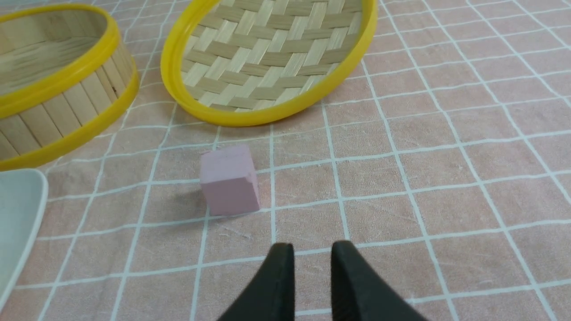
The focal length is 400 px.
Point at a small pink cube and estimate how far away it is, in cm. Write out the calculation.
Position in the image: (229, 179)
Endpoints: (221, 148), (235, 214)
Span in the image = √((235 − 221)² + (214 − 148)²) = 67 px
Real span ≈ 4.7 cm
Distance from the camera = focal length × real span ÷ span in the image = 400 × 4.7 ÷ 67 = 28.1 cm
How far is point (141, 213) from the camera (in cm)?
29.8
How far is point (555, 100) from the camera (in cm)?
32.6
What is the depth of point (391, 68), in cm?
39.7
